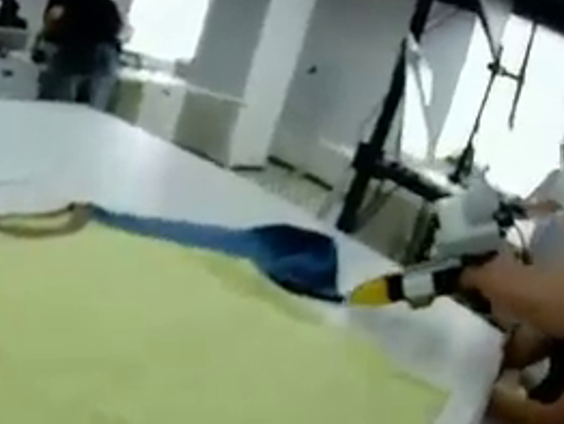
measured depth of the point at <474, 248>:
0.46 m
camera-to-point at <474, 106> distance:
4.40 m
real distance the point at <59, 214> to the point at <343, 48>:
4.98 m
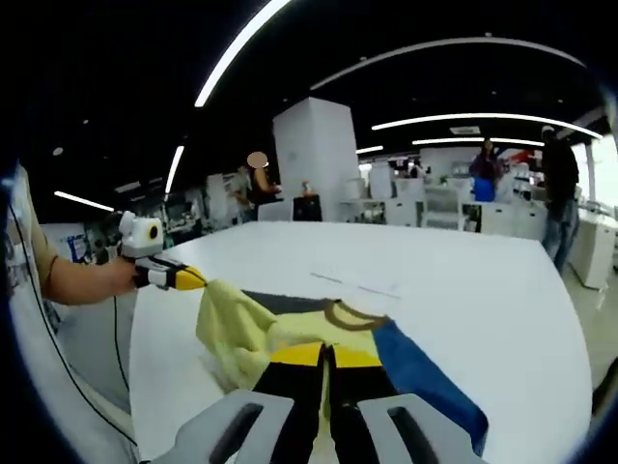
measured depth of the point at <485, 257>:
0.49 m
camera-to-point at <291, 209> distance:
1.92 m
real distance the point at <302, 139> to the point at <151, 183>:
4.61 m
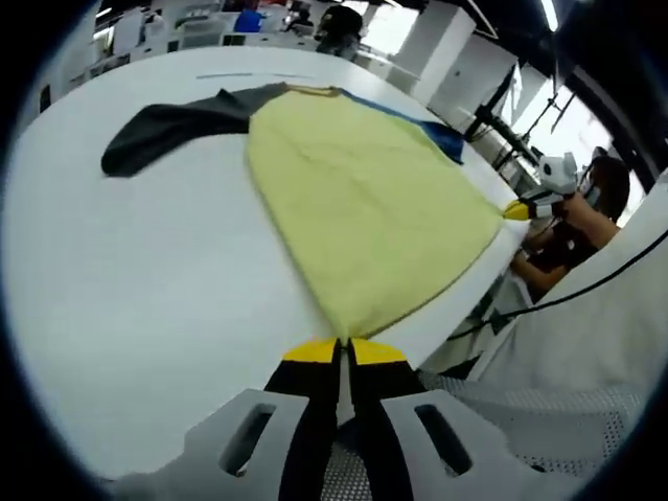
measured depth of the point at <214, 404>:
0.09 m
camera-to-point at <381, 215> distance:
0.21 m
real distance the point at <236, 101> to the point at <394, 69>:
4.12 m
